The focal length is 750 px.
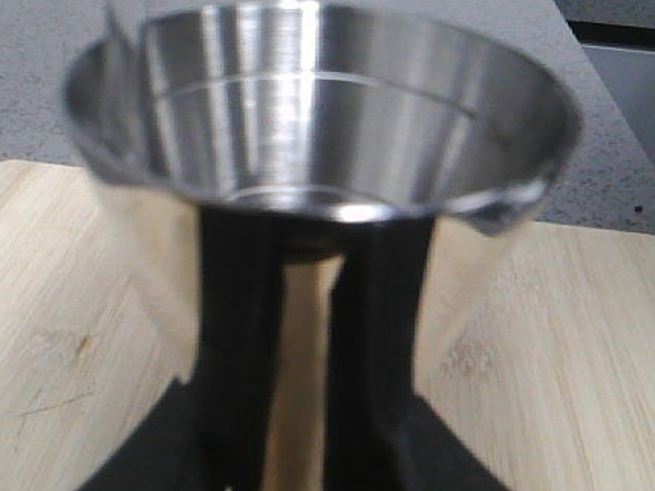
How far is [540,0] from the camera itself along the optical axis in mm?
636

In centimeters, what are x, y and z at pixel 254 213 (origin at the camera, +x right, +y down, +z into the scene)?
(-0.7, -0.3, 6.7)

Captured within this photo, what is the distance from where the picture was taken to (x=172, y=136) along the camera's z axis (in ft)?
0.445

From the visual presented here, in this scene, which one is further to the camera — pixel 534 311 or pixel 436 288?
pixel 534 311

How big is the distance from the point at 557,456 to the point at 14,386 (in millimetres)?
151

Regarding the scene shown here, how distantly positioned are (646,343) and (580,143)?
187 mm

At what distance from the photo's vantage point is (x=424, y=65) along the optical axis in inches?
5.58

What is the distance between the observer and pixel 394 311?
77 millimetres

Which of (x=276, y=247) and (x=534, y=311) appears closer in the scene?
(x=276, y=247)

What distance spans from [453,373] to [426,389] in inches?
0.60

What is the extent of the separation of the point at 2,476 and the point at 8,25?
0.383 metres

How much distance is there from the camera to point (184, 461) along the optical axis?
0.265 ft

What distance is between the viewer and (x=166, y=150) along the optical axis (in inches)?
5.25

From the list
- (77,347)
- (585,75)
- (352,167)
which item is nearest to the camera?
(352,167)

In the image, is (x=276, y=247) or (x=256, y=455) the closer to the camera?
(x=276, y=247)

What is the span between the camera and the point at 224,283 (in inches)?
2.90

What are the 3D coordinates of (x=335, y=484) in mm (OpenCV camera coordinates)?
(1, 28, 94)

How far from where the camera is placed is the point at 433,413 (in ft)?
0.311

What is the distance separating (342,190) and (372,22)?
3.5 centimetres

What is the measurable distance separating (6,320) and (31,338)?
1.2 centimetres

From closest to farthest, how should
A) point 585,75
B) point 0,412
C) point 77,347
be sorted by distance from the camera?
point 0,412, point 77,347, point 585,75

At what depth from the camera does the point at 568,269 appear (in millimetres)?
285

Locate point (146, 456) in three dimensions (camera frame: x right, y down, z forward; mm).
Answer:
(-19, 22, 82)
